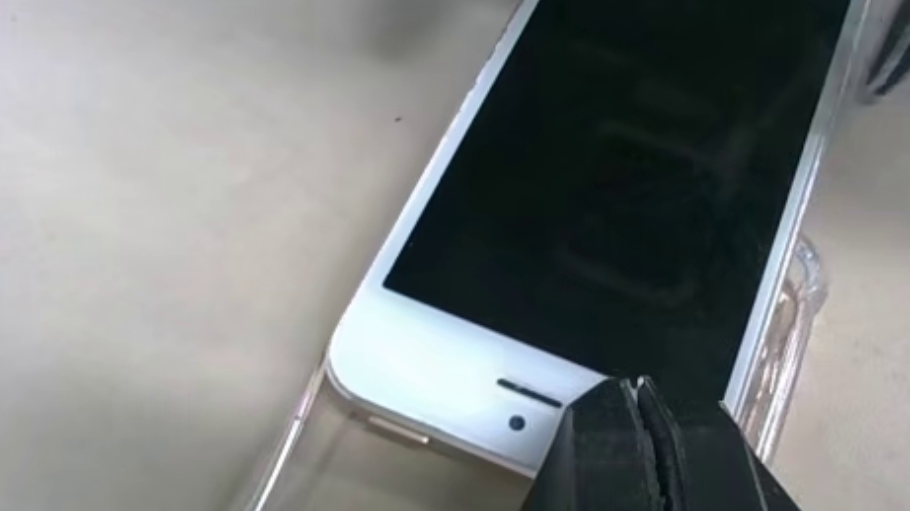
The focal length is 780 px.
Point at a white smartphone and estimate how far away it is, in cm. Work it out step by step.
Position in the image: (595, 229)
Edges: (452, 123), (794, 237)
Apparent span = sqrt((794 - 452)^2 + (237 - 123)^2) = 360 px
Actual span ≈ 5.8 cm
Depth = focal length * actual span / apparent span = 780 * 5.8 / 360 = 12.6 cm
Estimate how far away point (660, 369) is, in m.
0.108
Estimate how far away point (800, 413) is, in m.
0.116
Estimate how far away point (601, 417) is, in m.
0.083
